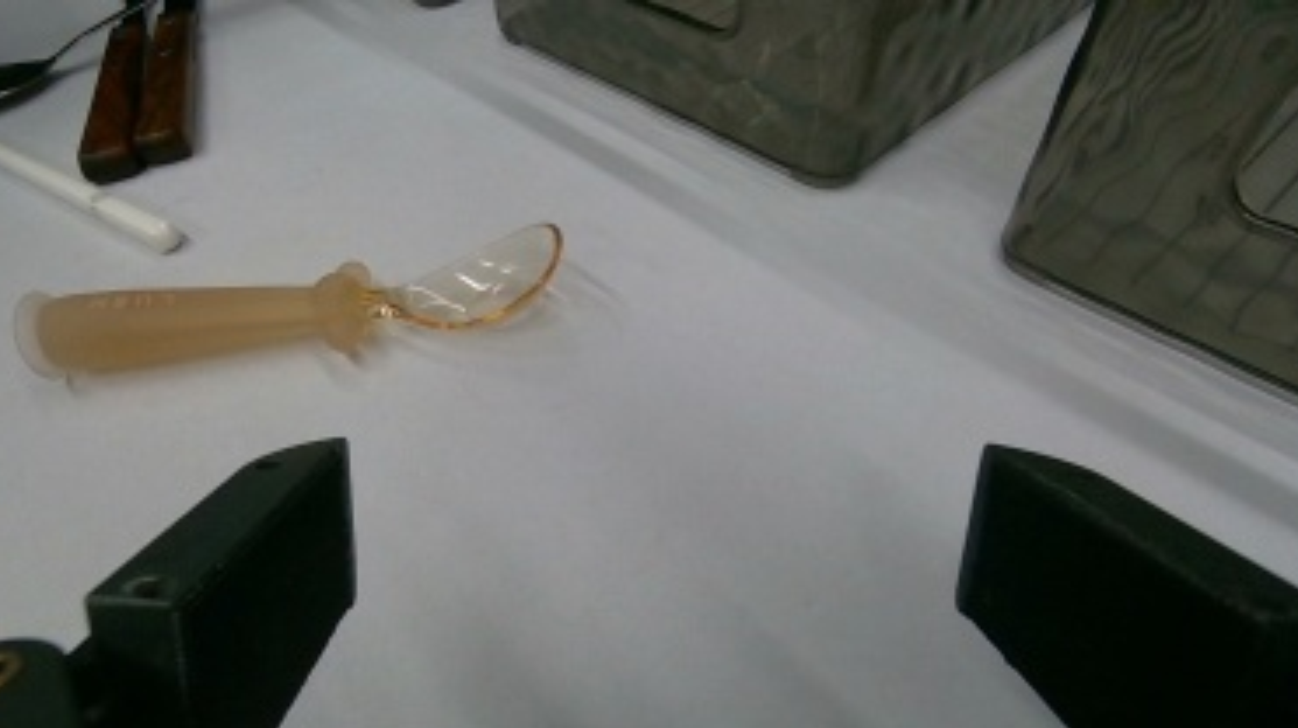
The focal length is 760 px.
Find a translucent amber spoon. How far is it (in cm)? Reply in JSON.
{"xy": [131, 327], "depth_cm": 17.8}
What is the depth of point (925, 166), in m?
0.205
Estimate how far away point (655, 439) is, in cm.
15.9
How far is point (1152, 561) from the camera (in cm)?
6.8
